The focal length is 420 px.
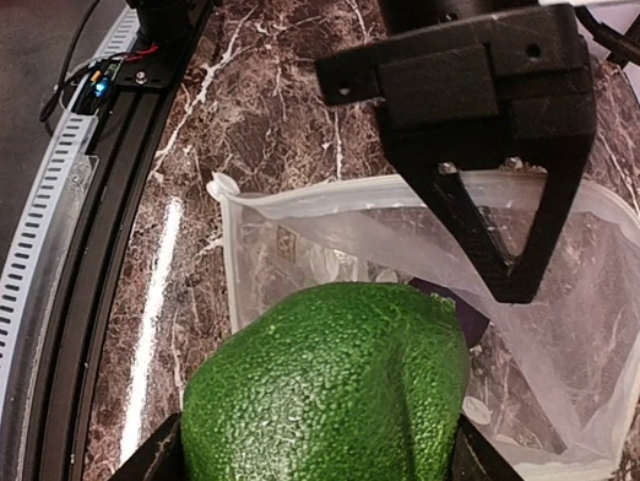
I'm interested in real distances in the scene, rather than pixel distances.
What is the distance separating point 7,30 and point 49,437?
564 mm

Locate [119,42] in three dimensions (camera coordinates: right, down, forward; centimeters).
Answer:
(-25.8, -25.3, 45.6)

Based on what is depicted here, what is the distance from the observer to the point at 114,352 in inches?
12.60

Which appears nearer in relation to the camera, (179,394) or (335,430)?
(335,430)

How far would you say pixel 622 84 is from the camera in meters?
0.568

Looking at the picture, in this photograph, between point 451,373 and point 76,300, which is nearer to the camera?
point 451,373

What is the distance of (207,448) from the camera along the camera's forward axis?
0.072 meters

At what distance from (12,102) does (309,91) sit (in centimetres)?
37.1

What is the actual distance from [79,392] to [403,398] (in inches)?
13.07

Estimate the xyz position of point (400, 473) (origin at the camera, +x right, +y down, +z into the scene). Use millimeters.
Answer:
(16, 45, 73)

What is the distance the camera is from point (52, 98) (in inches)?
15.76

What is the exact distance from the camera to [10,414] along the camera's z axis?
0.916 ft

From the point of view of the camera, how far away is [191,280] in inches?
13.96

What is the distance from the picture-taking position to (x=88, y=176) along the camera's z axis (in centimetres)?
37.6

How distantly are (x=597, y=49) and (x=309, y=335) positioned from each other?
33.25 inches

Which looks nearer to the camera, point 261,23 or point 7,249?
point 7,249

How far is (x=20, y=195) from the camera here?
35.9 cm

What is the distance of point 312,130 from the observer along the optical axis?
1.420ft

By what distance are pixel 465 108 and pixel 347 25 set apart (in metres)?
0.504

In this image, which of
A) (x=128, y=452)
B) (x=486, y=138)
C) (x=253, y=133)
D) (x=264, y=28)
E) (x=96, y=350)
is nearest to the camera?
(x=486, y=138)

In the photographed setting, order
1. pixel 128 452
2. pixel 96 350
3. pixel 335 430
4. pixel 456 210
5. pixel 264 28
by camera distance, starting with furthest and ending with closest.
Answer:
pixel 264 28
pixel 96 350
pixel 128 452
pixel 456 210
pixel 335 430

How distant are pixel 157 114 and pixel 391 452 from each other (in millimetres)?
432

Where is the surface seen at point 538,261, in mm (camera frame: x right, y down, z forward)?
(76, 8, 133)
